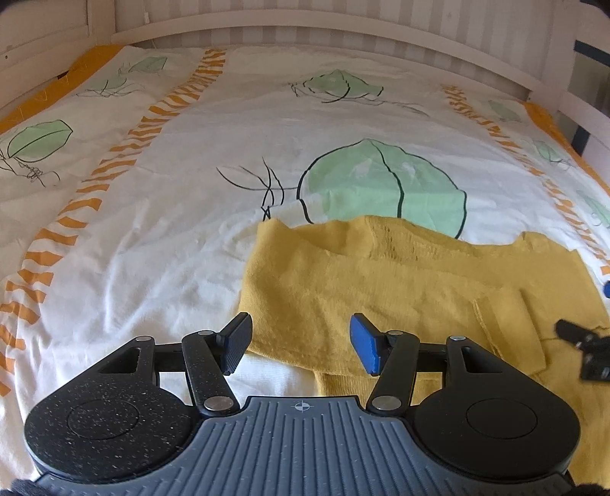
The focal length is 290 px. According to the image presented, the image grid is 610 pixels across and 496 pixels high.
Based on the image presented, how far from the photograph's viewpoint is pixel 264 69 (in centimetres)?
73.6

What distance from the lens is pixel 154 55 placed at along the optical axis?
2.263 feet

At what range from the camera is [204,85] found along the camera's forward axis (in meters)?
0.627

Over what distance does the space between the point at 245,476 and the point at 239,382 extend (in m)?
0.146

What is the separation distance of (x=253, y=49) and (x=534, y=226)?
3.037 feet

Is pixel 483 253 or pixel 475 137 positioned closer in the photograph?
pixel 483 253

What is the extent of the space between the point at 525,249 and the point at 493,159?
270 mm

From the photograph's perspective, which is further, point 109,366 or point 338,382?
point 338,382

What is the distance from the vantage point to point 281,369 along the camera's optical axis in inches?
7.23

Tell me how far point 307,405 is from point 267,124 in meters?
0.489

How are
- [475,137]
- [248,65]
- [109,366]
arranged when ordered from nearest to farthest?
[109,366]
[475,137]
[248,65]

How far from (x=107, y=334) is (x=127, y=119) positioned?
49.5 centimetres

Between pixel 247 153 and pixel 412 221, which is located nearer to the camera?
pixel 412 221

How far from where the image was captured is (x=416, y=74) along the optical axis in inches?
31.84

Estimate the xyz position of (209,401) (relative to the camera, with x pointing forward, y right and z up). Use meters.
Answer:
(0.061, -0.023, -0.037)

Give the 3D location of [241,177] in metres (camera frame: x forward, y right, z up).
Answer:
(0.346, -0.075, 0.098)

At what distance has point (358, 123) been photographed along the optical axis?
49.5 centimetres

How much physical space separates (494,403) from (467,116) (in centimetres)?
86.6

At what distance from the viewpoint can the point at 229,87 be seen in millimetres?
624

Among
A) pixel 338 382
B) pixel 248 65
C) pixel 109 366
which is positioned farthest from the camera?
pixel 248 65

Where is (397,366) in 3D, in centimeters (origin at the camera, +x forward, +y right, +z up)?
(7.8, 2.9, -3.4)

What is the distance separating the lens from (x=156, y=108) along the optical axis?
0.504 metres

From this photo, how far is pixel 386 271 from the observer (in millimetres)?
248
